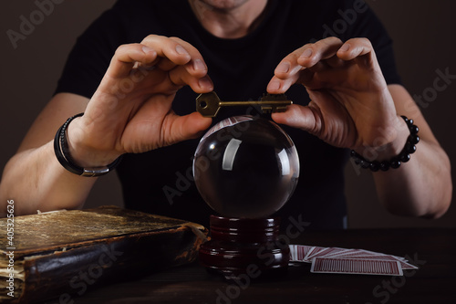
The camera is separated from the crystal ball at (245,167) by 0.765 meters.
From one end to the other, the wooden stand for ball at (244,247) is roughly 0.084 meters.
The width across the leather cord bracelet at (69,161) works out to 0.069 meters.
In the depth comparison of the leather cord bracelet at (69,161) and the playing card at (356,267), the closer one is the playing card.
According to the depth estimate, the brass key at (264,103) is 0.833 meters from the camera.
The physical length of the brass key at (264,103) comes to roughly 0.096 meters.
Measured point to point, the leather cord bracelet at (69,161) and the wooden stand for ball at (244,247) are 0.264 meters apart.
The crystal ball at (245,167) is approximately 0.097 meters in width.
